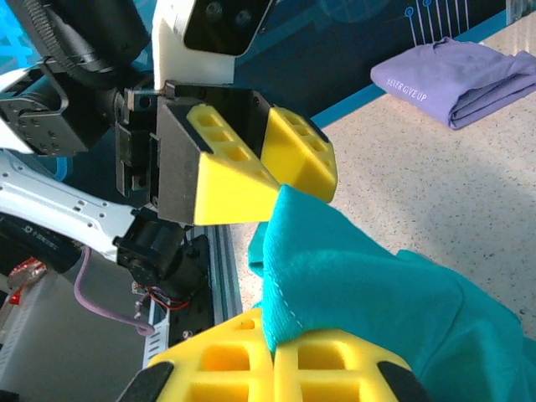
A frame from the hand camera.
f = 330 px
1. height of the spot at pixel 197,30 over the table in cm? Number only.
33
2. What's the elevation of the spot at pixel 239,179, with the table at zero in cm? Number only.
28
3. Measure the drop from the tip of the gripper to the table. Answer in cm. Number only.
27
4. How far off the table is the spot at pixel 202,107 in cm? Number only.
30
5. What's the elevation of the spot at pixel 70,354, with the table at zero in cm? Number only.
0
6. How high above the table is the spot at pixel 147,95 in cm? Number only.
31
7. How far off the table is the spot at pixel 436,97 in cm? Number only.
4
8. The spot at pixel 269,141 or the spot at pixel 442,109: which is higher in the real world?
spot at pixel 269,141
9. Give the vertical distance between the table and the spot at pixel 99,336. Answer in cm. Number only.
0
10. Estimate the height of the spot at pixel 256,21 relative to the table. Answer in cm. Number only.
31
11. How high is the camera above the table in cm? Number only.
35
